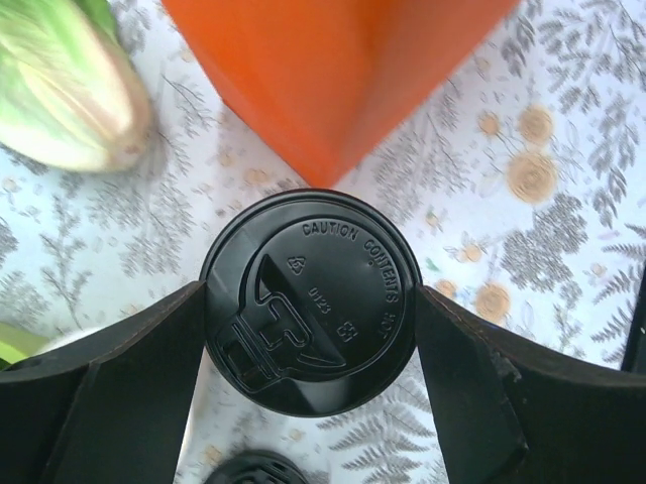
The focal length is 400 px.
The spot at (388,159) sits 12 in from the camera.
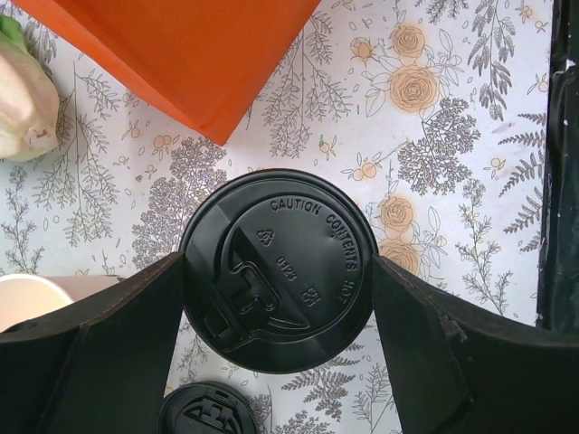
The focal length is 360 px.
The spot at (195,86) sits 8 in from the camera.
